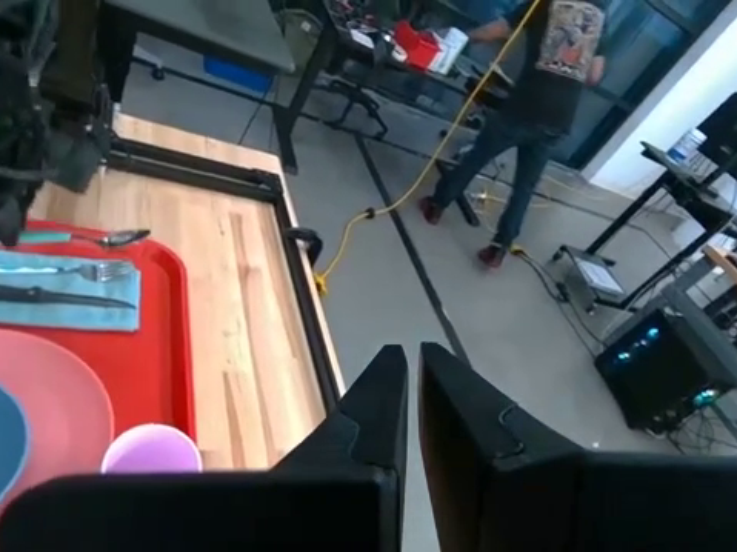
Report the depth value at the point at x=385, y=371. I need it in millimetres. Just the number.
88
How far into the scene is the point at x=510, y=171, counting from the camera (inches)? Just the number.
186.7
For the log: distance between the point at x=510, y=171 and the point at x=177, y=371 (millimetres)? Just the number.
4552
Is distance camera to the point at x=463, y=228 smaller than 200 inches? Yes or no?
Yes
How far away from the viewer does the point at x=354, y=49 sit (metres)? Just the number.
2.359
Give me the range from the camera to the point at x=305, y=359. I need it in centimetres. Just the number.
74.4
